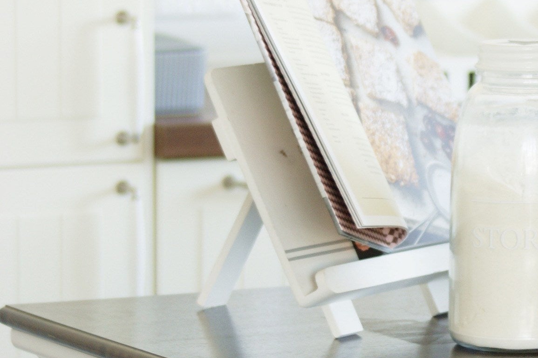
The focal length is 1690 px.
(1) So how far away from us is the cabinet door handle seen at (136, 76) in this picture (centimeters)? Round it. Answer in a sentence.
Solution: The cabinet door handle seen at (136, 76) is at a depth of 237 centimeters.
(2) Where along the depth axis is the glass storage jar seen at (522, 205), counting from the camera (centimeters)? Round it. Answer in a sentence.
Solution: The depth of the glass storage jar seen at (522, 205) is 122 centimeters.
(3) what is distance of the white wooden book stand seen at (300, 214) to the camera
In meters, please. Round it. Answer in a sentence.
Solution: The distance from the camera to the white wooden book stand seen at (300, 214) is 1.33 meters.
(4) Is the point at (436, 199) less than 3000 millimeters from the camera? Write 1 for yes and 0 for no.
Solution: 1
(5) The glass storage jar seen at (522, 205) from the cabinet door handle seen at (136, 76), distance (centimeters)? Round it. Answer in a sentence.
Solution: The vector from the glass storage jar seen at (522, 205) to the cabinet door handle seen at (136, 76) has a length of 126 centimeters.
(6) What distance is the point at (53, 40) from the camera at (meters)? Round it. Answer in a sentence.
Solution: The range from the camera to the point at (53, 40) is 2.32 meters.
